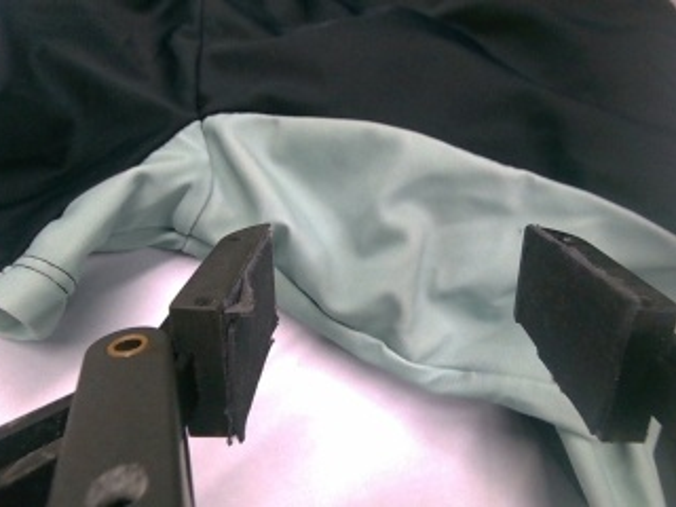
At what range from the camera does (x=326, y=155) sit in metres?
0.151

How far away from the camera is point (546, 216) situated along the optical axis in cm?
14.4

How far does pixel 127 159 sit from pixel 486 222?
124 millimetres

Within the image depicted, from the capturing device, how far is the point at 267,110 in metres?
0.172

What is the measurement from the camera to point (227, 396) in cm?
7.1

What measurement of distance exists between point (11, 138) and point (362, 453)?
5.93 inches

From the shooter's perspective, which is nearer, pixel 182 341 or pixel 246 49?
pixel 182 341

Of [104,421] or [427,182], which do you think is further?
[427,182]

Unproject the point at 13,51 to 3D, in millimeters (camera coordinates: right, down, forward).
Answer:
(-107, -67, 154)

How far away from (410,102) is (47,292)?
135mm

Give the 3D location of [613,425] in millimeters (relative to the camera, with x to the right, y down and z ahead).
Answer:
(45, 28, 72)

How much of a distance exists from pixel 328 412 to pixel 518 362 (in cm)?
6.2

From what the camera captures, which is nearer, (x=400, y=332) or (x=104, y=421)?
(x=104, y=421)

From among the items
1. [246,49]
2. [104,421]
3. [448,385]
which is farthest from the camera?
[246,49]

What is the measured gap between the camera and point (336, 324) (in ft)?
0.483

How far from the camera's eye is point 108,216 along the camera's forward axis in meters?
0.133

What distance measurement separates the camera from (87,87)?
0.543 feet

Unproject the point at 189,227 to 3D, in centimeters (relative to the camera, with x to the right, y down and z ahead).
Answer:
(-4.9, -0.9, 15.4)

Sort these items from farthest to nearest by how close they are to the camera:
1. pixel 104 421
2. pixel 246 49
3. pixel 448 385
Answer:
pixel 246 49, pixel 448 385, pixel 104 421

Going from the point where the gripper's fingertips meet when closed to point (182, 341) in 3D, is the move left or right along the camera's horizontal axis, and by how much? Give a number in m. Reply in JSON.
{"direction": "left", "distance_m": 0.037}

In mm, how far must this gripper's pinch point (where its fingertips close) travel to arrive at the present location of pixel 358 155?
51

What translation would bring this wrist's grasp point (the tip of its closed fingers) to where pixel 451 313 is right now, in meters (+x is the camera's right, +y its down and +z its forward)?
(0.024, 0.017, 0.036)

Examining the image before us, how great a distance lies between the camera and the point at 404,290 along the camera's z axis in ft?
0.471

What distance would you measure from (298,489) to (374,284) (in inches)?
2.59

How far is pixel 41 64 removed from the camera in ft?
0.521

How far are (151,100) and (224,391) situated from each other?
0.451 feet

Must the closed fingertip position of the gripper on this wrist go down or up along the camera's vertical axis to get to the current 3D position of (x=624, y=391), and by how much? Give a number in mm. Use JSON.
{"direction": "down", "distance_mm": 20}
